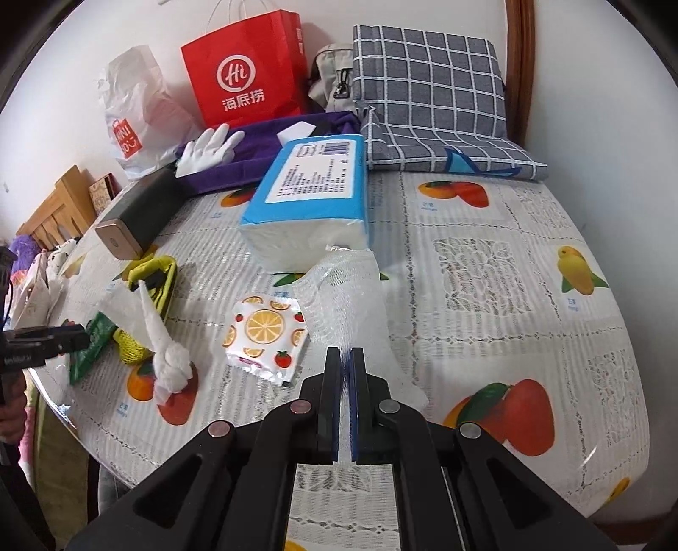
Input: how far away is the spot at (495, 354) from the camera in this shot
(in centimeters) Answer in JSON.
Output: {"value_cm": 15.1}
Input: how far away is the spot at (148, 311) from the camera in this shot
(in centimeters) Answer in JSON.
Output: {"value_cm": 15.5}
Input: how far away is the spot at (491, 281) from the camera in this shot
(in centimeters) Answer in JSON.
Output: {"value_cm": 18.7}
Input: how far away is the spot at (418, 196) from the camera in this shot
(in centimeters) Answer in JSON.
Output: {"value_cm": 26.3}
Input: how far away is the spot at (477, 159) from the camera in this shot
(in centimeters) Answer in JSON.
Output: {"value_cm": 27.3}
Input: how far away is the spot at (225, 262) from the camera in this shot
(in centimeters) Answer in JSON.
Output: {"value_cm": 23.2}
